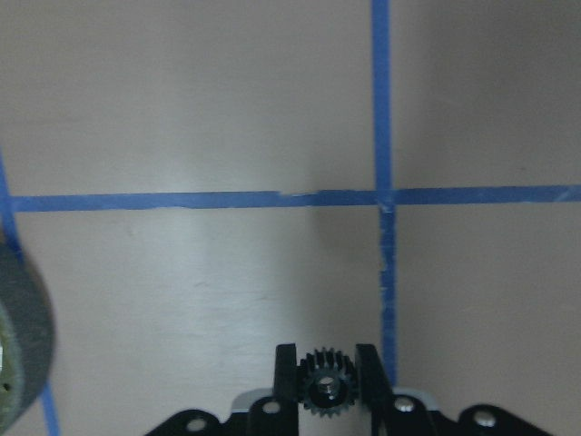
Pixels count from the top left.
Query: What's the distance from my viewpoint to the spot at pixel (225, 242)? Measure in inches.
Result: Looks like 10.6 inches.
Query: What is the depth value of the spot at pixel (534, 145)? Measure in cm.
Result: The camera is 24.5 centimeters from the spot at pixel (534, 145).
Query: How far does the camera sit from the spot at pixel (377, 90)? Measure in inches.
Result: 9.6 inches.
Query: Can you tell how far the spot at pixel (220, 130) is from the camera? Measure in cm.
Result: Roughly 25.3 centimeters from the viewpoint.
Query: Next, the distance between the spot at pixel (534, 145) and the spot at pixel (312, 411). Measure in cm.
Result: About 21.2 centimeters.
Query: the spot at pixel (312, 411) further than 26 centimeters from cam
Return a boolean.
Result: False
